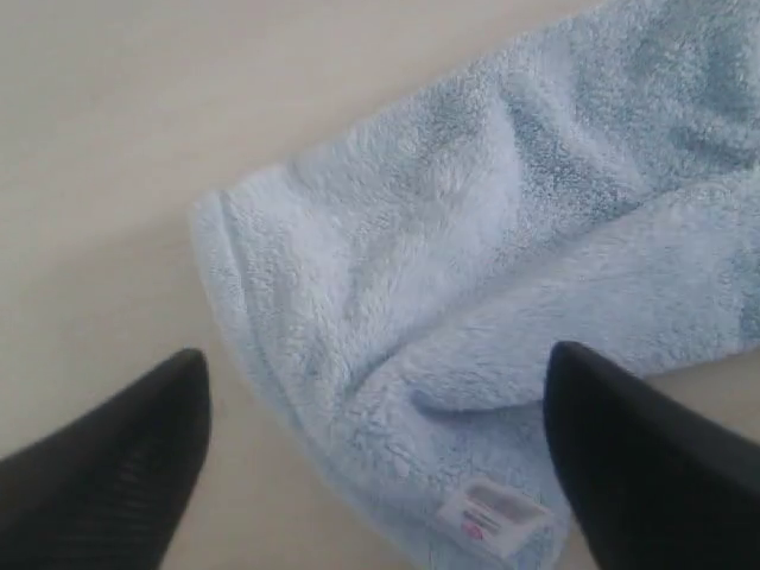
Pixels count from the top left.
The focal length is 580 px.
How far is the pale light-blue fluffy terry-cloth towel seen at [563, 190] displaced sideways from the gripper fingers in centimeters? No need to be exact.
Right: 8 centimetres

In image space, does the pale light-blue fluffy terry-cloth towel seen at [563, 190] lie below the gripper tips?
No

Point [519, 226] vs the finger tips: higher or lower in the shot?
Higher

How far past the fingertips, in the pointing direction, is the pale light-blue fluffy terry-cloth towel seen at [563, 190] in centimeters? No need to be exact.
About 16 centimetres

